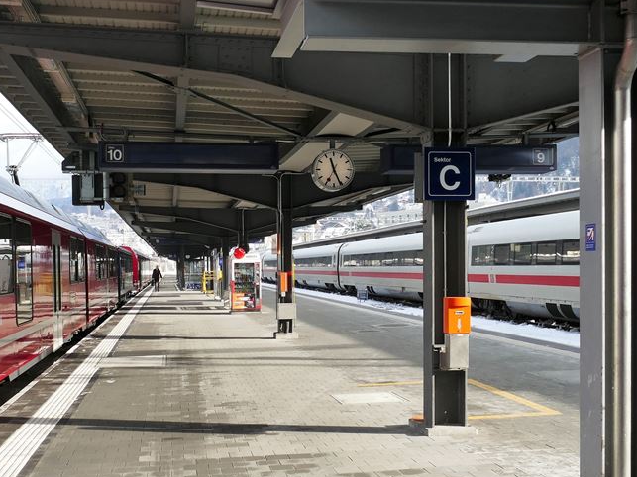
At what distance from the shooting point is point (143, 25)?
725cm

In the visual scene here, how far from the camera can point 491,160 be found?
11619 millimetres

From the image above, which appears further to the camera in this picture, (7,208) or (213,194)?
(213,194)

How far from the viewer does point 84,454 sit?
20.9 feet

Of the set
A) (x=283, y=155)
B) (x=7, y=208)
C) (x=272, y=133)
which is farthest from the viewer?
(x=283, y=155)

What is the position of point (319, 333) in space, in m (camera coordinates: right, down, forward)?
(0.01, 2.52, 17.93)

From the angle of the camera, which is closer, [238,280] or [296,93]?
[296,93]

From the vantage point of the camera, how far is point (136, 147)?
12.0 m

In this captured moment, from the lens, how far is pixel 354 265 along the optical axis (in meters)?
37.5

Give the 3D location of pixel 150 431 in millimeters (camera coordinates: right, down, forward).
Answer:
(-1849, 2125, 7316)

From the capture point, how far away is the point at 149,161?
11987 mm

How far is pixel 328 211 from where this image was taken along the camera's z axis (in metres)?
24.1

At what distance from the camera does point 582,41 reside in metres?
4.81

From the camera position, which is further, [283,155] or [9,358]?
[283,155]

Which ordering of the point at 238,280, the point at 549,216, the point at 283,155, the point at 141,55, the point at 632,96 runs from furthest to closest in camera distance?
the point at 238,280
the point at 549,216
the point at 283,155
the point at 141,55
the point at 632,96

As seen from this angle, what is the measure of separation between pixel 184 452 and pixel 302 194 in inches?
473

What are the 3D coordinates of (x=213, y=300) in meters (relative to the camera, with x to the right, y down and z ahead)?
(-5.72, 3.38, 36.96)

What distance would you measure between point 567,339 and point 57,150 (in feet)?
38.7

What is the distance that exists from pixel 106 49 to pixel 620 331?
5.51m

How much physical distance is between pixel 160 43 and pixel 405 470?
16.2 feet

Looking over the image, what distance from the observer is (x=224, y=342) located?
1630 cm

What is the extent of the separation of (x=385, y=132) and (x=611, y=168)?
7045mm

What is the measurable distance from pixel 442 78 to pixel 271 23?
1.93 meters
